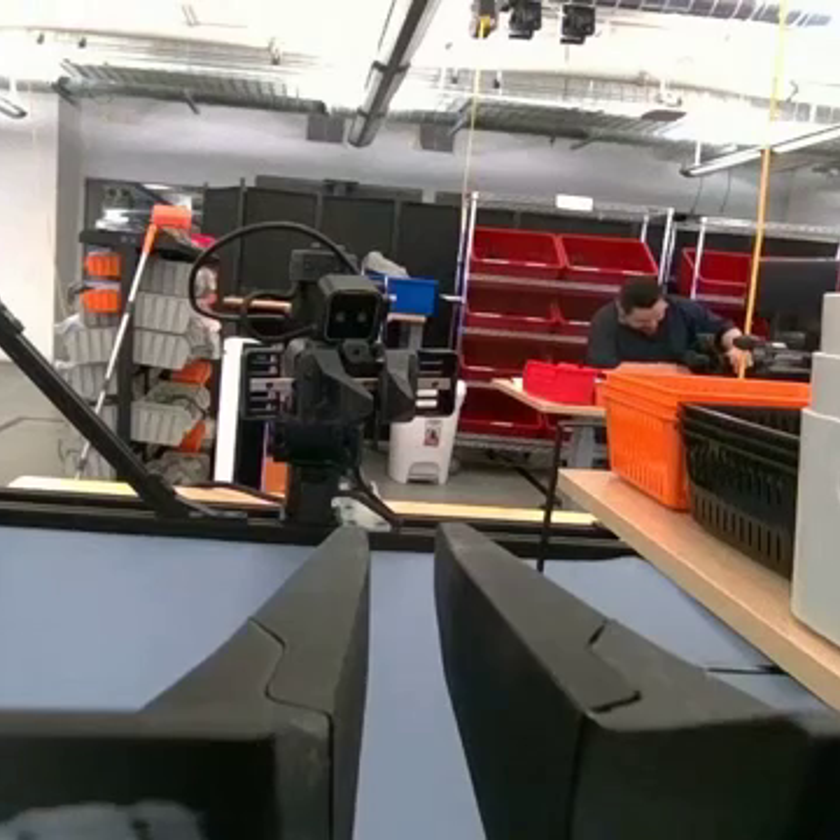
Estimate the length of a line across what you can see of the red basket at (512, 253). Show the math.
Real size ~ 45.5 cm
Edges: (471, 249), (560, 257)
Apparent size = sqrt((560 - 471)**2 + (257 - 249)**2) = 89 px
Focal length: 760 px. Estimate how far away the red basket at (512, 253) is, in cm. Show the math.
Depth = focal length * real size / apparent size = 760 * 45.5 / 89 = 388.5 cm
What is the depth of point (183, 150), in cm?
496.7
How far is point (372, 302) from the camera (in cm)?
61.0
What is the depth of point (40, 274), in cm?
493.5
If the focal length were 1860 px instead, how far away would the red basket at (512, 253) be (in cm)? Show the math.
Depth = focal length * real size / apparent size = 1860 * 45.5 / 89 = 950.9 cm
